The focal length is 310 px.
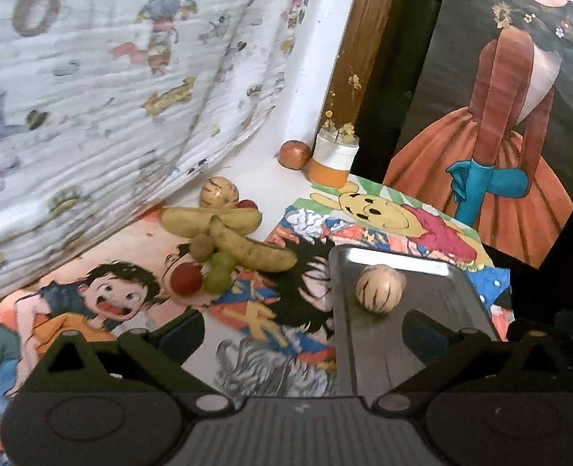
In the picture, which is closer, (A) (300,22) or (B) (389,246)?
(B) (389,246)

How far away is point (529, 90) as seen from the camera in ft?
1.86

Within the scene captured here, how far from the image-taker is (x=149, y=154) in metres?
0.28

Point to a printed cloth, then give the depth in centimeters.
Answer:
[112,92], 20.3 centimeters

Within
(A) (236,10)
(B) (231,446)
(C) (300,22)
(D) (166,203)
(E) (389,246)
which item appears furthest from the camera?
(C) (300,22)

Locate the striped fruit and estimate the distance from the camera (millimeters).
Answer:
(380,288), 297 millimeters

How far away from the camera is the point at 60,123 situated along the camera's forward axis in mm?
171

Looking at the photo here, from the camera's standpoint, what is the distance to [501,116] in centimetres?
63.6

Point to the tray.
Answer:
(397, 336)

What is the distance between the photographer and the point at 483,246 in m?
0.79

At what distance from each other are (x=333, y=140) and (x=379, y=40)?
247mm

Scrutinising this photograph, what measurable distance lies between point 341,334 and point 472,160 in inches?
27.79

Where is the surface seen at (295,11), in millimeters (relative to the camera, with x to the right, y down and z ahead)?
(9, -351, 402)

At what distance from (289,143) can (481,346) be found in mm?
586

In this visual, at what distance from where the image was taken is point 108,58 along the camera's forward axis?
18.2cm

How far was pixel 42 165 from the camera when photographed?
0.17 m

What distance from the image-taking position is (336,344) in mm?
254

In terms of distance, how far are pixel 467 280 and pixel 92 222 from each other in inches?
17.60

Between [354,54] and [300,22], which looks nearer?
[300,22]

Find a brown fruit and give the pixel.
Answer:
[201,246]

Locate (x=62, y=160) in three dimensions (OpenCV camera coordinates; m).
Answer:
(-0.172, -0.055, 0.187)

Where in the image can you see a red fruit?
[187, 277]
